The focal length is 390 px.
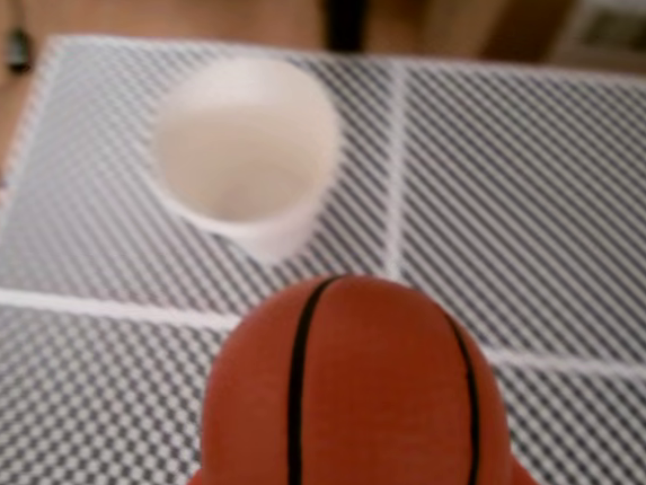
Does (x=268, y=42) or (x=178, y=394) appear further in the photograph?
(x=268, y=42)

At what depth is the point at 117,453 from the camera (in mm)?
220

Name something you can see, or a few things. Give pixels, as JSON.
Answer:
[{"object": "basketball", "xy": [353, 399]}, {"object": "cream-white cup", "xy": [246, 151]}]

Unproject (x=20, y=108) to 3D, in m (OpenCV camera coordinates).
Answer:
(-0.765, -0.339, 0.959)

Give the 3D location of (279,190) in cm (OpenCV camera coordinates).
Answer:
(-2.9, -3.5, 25.8)

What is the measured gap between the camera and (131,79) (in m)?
0.292

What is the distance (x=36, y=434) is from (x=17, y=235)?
0.128 m

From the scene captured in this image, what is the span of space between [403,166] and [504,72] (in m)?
0.110

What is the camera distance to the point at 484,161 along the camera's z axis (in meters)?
0.276

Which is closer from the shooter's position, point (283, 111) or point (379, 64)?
point (283, 111)

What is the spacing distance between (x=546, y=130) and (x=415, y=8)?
73.8 centimetres

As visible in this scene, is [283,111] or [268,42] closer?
[283,111]

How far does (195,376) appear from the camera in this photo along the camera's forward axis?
9.14 inches

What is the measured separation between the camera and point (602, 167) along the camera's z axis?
0.911ft

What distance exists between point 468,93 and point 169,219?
0.231 metres

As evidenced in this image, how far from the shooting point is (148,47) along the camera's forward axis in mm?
301

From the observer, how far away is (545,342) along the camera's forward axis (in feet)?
0.808

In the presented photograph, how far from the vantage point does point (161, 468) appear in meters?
0.219
